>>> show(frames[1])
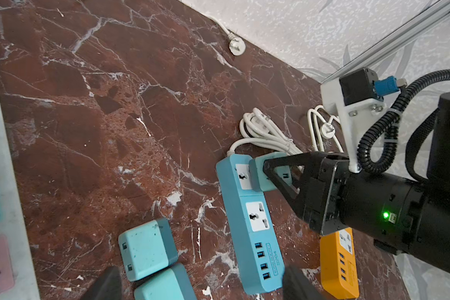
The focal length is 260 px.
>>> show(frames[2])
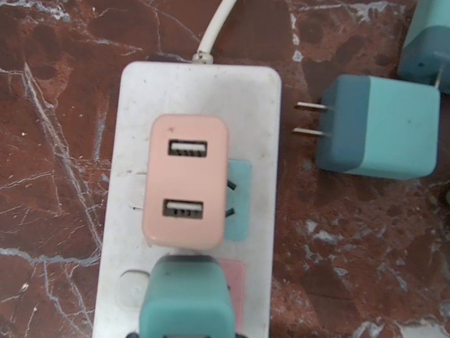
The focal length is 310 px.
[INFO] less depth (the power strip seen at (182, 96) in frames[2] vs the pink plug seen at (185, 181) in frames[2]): the pink plug
